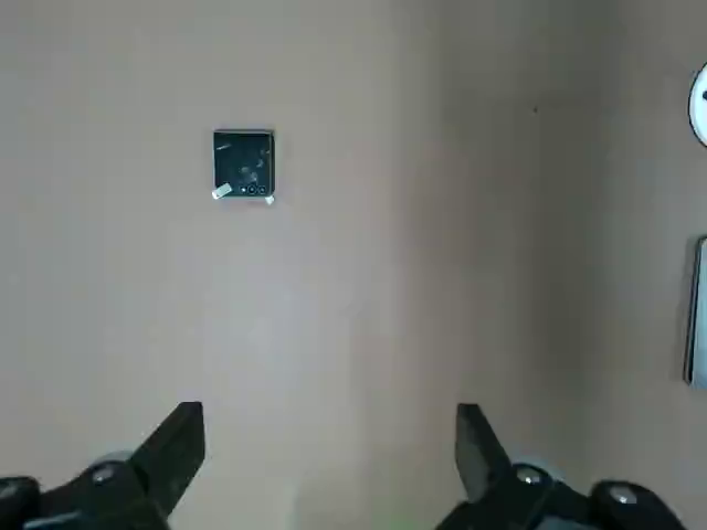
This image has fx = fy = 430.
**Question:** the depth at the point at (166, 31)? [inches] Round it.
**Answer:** I'd estimate 21in.

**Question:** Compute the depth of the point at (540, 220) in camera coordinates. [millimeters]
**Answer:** I'd estimate 571mm.

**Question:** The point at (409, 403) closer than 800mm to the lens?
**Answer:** yes

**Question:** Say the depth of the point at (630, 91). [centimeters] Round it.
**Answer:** I'd estimate 55cm.

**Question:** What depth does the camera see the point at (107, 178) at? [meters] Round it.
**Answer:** I'd say 0.55m.

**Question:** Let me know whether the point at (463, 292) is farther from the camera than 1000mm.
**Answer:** no

